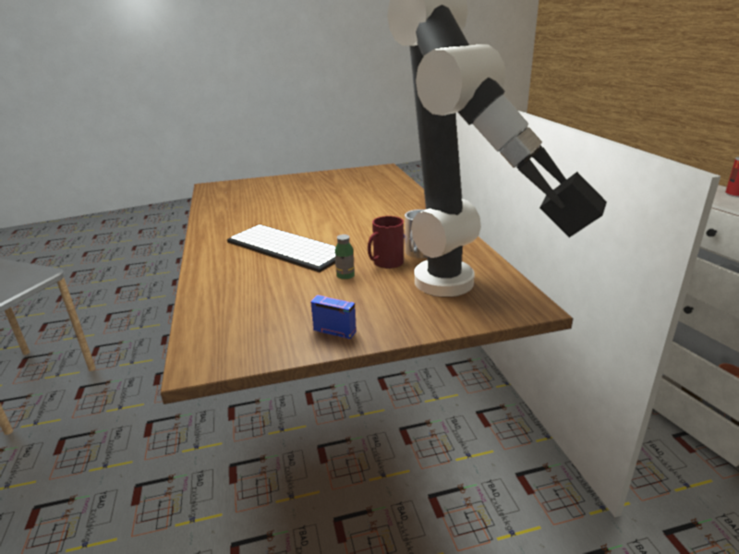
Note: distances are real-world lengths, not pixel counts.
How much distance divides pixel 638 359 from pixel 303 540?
3.324 feet

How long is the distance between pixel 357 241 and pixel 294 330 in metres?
0.469

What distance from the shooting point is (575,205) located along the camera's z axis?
874 millimetres

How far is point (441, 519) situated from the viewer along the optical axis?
1464 mm

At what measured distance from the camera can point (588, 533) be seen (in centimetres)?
141.1

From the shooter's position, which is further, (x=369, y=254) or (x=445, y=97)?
(x=369, y=254)

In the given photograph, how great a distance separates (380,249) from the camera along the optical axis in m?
1.291

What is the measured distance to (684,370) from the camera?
1684 millimetres

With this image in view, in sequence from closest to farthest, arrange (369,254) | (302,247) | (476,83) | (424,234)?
(476,83)
(424,234)
(369,254)
(302,247)

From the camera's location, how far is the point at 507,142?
881mm

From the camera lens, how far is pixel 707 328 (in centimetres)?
171.3

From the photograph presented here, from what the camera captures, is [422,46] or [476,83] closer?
[476,83]

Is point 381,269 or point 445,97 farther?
point 381,269

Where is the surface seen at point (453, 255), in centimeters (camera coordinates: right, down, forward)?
(18.9, -4.9, 115.1)

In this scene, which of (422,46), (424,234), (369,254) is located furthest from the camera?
(369,254)

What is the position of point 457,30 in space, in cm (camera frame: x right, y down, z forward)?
(15.9, -44.4, 92.1)

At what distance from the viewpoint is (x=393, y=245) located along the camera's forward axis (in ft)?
4.199

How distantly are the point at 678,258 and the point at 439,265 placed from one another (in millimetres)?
511

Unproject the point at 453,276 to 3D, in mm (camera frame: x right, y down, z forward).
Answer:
(193, -1, 1178)

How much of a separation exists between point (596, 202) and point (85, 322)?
2.412m

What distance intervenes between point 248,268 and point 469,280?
571 mm

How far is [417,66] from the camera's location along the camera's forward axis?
102.0cm

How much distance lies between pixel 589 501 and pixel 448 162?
3.629ft
